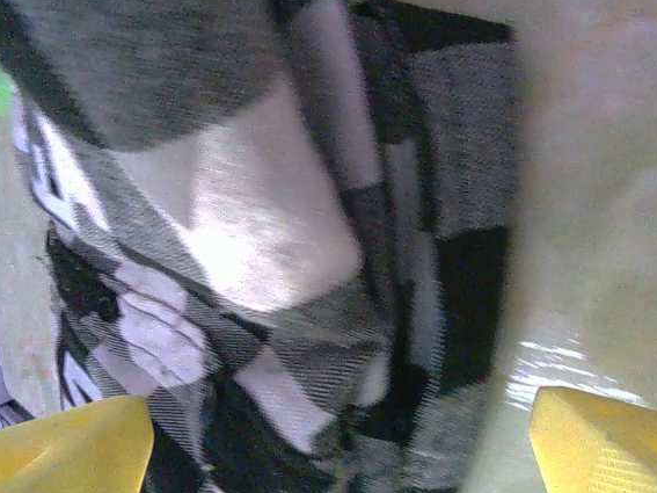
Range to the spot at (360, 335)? 0.098 metres
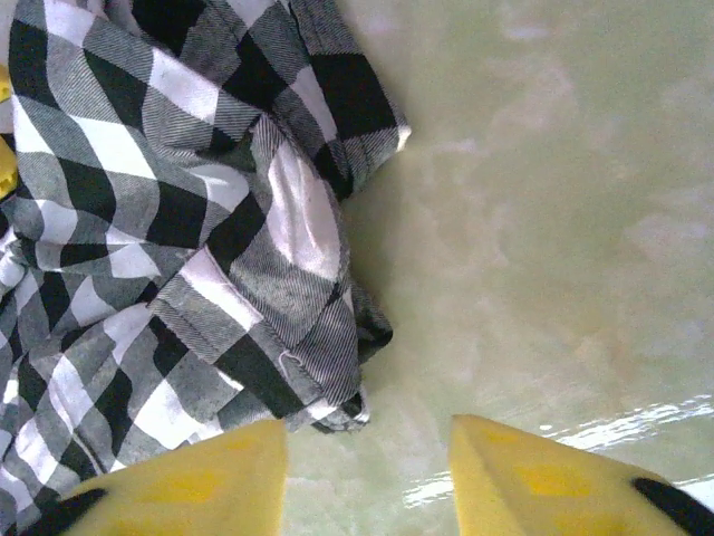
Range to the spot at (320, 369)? 0.166 metres
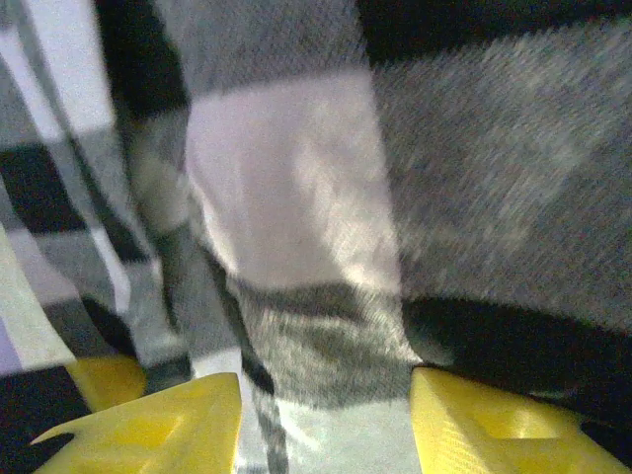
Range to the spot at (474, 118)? 0.065 metres
